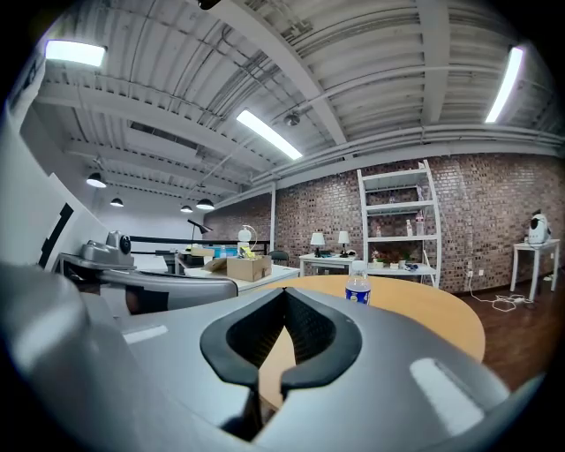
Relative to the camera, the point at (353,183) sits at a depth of 231 centimetres.
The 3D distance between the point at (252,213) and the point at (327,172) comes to 248 centimetres.
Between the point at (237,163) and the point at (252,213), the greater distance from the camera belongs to the point at (252,213).
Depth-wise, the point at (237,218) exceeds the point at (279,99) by 306 centimetres.
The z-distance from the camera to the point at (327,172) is 265 centimetres.
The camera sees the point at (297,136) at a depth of 228 centimetres.
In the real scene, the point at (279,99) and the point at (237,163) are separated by 204 centimetres, point to point.
